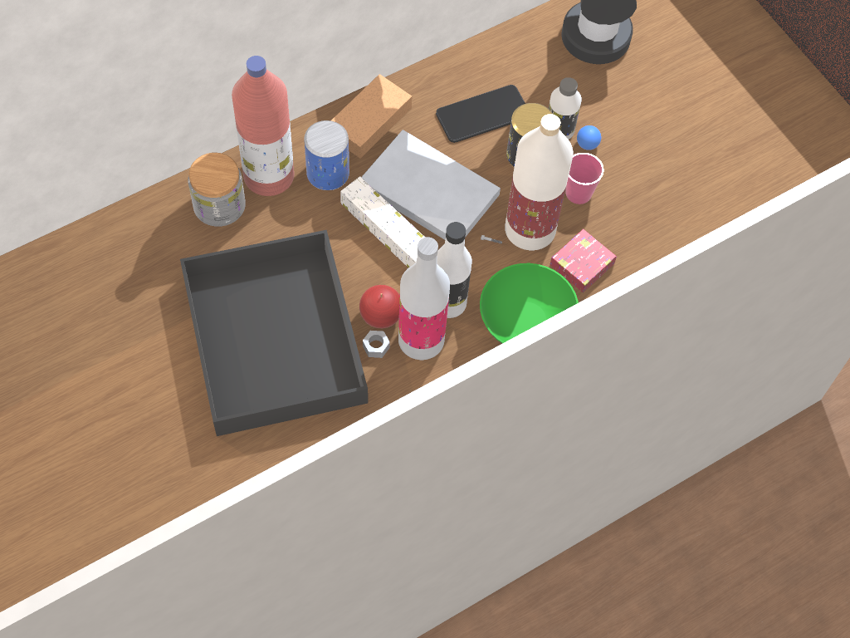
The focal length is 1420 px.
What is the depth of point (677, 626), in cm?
296.4
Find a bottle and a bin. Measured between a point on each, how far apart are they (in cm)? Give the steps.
Bottle: pixel (263, 130), depth ≈ 228.0 cm
Bin: pixel (273, 332), depth ≈ 232.9 cm
Difference in the image plane ≈ 32.5 cm
Depth difference = 232.9 - 228.0 = 4.9 cm
Total distance = √(difference in the image plane² + depth difference²) = √(32.5² + 4.9²) = 32.9 cm
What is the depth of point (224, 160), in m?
2.360
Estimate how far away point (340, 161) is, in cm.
239.5
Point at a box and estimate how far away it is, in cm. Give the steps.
Location: (583, 260)
Edge pixels: (565, 277), (600, 242)
Span in pixels = √((600 - 565)² + (277 - 242)²) = 49 px
Physical span ≈ 8.8 cm
Depth = focal length · physical span / span in pixels = 1420 · 8.8 / 49 = 255.0 cm
